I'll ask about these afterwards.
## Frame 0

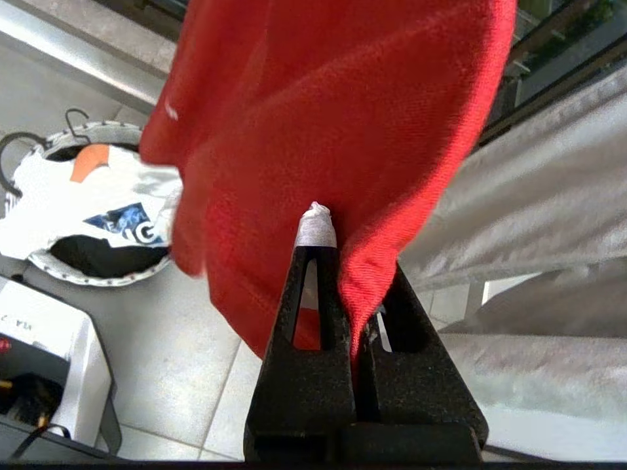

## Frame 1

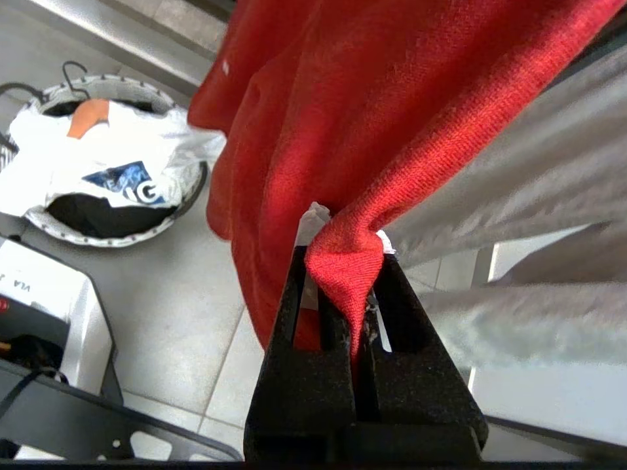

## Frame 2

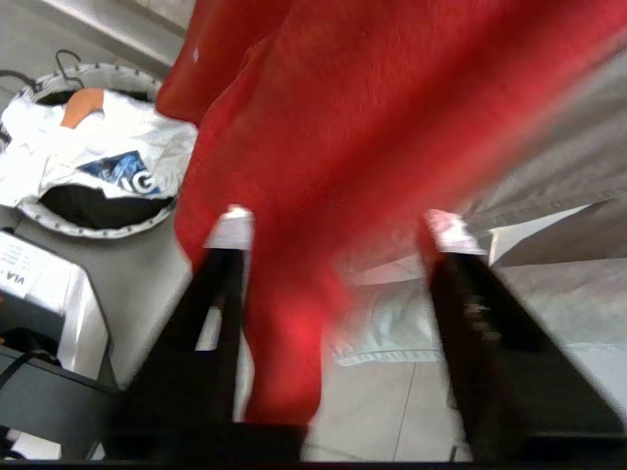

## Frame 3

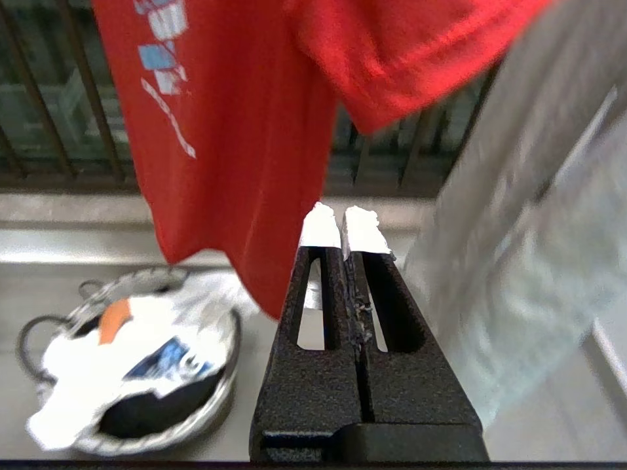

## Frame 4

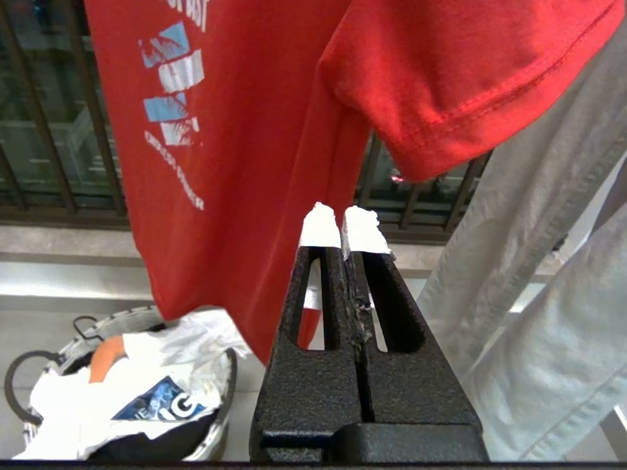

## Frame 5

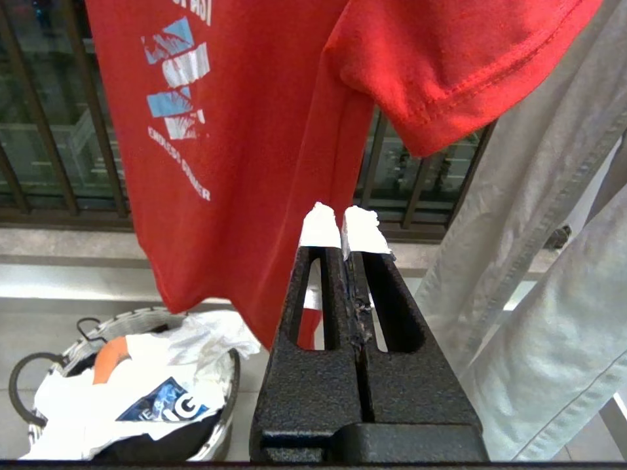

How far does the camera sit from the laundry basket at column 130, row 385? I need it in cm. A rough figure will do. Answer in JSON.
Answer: {"estimate_cm": 80}
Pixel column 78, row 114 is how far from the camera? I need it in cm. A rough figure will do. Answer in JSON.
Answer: {"estimate_cm": 102}
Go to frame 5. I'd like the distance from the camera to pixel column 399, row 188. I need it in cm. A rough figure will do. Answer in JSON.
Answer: {"estimate_cm": 120}
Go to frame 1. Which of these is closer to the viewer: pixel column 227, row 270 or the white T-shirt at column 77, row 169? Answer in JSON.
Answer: {"estimate": "white T-shirt at column 77, row 169"}
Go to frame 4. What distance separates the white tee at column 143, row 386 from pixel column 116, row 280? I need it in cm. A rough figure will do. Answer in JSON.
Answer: {"estimate_cm": 56}
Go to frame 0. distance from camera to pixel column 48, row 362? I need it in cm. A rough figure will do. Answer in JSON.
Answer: {"estimate_cm": 88}
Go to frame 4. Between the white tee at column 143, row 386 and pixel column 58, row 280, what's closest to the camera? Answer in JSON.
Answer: {"estimate": "white tee at column 143, row 386"}
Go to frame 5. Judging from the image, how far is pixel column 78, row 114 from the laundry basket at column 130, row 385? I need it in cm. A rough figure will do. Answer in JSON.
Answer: {"estimate_cm": 66}
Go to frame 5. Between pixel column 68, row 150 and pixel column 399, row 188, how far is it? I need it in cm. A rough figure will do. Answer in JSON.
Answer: {"estimate_cm": 90}
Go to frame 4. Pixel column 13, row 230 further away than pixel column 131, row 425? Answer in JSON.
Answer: {"estimate": true}
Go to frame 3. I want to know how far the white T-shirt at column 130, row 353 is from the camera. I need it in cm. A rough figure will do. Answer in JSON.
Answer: {"estimate_cm": 82}
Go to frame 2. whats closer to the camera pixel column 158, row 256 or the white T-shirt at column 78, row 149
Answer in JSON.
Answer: {"estimate": "white T-shirt at column 78, row 149"}
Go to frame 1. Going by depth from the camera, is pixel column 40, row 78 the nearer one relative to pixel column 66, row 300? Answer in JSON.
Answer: {"estimate": false}
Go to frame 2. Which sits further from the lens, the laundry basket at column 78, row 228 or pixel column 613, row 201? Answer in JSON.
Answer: {"estimate": "laundry basket at column 78, row 228"}
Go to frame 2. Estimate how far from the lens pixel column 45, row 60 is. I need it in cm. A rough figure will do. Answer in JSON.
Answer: {"estimate_cm": 118}
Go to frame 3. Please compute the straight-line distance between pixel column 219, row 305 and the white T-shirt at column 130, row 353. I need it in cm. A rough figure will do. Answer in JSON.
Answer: {"estimate_cm": 19}
